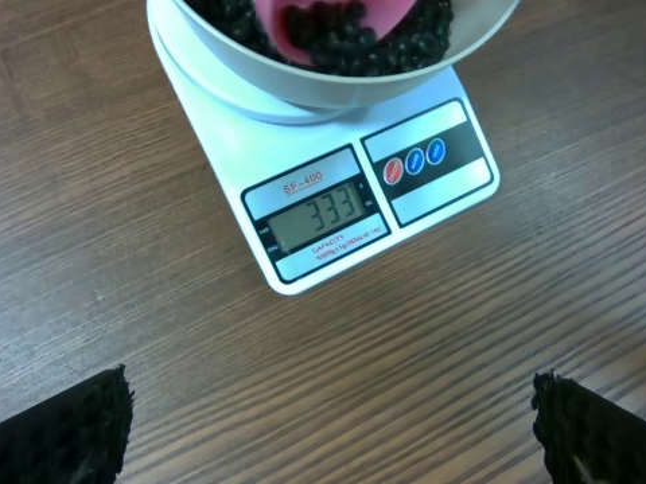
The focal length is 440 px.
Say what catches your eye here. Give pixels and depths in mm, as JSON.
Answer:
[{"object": "scale", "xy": [450, 190], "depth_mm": 253}, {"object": "bowl", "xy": [303, 86], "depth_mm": 171}]

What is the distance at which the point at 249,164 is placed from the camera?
0.234 meters

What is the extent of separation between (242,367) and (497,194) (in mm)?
188

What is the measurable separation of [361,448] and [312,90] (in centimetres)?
19.4

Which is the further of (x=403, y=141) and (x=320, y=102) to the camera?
(x=403, y=141)

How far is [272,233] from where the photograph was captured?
235 mm

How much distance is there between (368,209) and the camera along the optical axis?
0.245m

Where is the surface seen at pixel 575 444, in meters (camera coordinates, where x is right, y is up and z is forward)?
(0.050, -0.040, 0.083)

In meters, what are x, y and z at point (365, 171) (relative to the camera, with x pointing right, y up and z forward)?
(0.024, 0.040, 0.244)

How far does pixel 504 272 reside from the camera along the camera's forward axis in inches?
10.63

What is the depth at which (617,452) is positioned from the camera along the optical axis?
0.070m

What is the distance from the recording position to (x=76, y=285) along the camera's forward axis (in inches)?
9.40

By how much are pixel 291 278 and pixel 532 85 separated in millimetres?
209

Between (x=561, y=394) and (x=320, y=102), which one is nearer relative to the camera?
(x=561, y=394)

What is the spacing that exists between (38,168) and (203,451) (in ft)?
0.583

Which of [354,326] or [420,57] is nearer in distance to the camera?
[420,57]

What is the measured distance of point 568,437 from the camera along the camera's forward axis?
0.279 ft

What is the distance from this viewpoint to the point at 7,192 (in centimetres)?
24.0
